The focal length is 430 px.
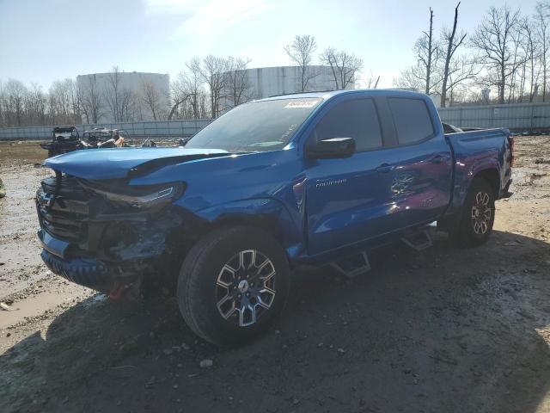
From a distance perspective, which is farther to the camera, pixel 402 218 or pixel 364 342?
pixel 402 218

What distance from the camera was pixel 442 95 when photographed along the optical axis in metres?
44.4

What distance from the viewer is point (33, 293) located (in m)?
4.54

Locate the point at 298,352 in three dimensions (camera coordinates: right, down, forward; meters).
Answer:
(0.18, 1.09, 3.24)

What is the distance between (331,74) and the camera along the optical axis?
228 ft

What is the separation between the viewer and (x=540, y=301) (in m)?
4.04

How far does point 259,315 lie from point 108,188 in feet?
4.79

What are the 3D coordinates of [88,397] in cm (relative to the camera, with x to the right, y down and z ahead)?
(-119, 123, 278)

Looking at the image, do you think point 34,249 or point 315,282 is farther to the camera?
point 34,249

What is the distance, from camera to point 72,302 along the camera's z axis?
4.28 meters

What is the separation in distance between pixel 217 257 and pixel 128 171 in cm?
84

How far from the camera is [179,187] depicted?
2943mm

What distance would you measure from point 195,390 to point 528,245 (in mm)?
4844

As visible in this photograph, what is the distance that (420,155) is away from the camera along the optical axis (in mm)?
4516

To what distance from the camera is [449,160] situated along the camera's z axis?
16.0 ft

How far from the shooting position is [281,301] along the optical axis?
3.48 metres

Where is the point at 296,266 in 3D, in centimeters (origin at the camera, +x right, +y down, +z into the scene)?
(18, 51, 371)

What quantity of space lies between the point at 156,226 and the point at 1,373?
156cm

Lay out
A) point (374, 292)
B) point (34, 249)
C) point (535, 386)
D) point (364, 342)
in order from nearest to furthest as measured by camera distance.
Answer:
point (535, 386), point (364, 342), point (374, 292), point (34, 249)

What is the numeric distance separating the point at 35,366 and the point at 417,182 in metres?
3.74

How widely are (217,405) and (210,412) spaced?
0.07 metres

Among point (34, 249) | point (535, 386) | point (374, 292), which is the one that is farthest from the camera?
point (34, 249)
